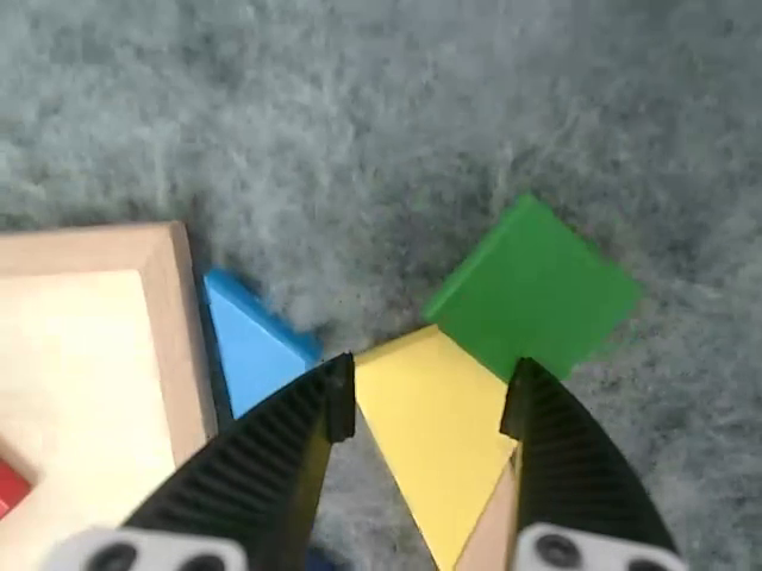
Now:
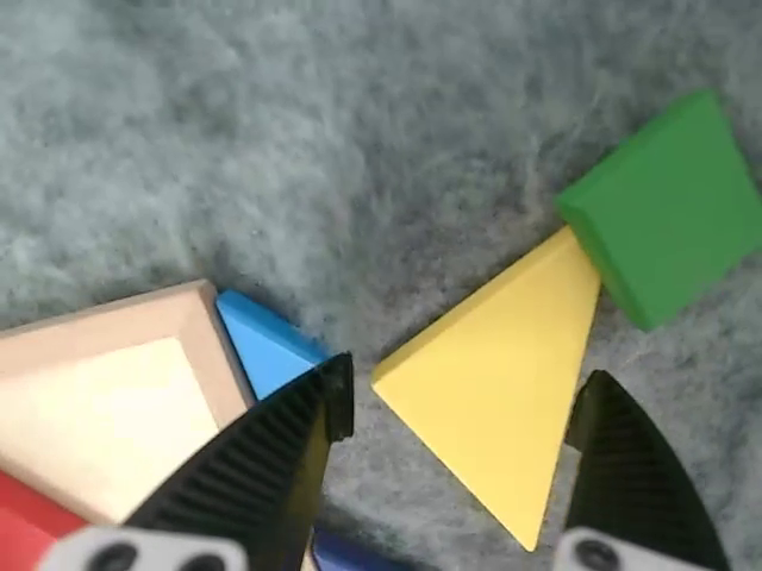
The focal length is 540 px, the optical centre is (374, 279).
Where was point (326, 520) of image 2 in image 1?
hidden
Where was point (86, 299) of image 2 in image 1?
[56, 220]
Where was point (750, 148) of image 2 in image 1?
[696, 194]
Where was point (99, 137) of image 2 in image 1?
[106, 64]
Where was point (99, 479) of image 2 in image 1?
[27, 403]
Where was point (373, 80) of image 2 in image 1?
[375, 64]
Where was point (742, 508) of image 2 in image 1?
hidden
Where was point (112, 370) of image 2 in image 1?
[67, 292]
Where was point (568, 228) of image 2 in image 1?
moved
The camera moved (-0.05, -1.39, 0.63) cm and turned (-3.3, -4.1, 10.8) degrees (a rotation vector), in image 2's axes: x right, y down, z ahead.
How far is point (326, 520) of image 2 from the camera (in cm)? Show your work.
Match in image 1: hidden, so can't triangulate
Depth by eye ≈ 15.5 cm
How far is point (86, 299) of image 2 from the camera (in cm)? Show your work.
Match in image 1: (56, 220)
Lens distortion: small
Without the rotation = (56, 220) rotated by (3.3, 4.1, -10.8) degrees = (97, 247)
Shift in y = 247 - 299 = -52 px
Pixels from centre = 247 - 279 = -32 px
Depth = (focal length * move down - pixels from centre * move ahead) / shift = (540 * (-1.39) - (-32) * 0.63) / (-52) = (-750.6 - (-20.16)) / (-52) = -730.44 / (-52) = 14.0 cm
